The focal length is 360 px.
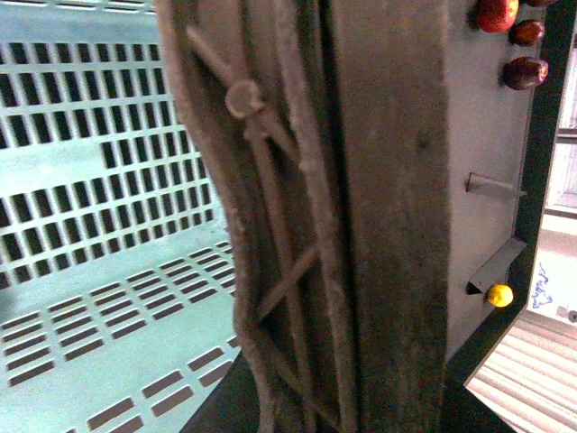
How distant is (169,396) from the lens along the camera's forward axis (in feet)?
0.692

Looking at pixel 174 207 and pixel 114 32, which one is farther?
pixel 174 207

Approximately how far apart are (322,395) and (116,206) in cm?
28.0

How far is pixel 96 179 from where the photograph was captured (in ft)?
0.952

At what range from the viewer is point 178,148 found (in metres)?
0.323

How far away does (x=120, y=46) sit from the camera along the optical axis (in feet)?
0.904

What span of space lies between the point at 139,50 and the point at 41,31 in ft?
0.216

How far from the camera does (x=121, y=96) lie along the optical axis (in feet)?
0.931

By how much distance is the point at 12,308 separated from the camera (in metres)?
0.264

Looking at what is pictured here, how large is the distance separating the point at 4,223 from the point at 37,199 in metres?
0.026

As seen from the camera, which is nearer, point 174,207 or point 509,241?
point 174,207

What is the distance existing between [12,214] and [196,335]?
15.9cm

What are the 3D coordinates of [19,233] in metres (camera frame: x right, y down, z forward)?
(-0.198, 0.009, 0.262)

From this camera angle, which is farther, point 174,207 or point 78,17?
point 174,207

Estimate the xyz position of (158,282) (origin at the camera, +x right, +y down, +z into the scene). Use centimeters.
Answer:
(-10.8, 5.2, 29.8)

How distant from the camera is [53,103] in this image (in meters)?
0.257

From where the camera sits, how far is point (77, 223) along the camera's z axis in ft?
0.941

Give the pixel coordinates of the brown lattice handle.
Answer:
[288,226]
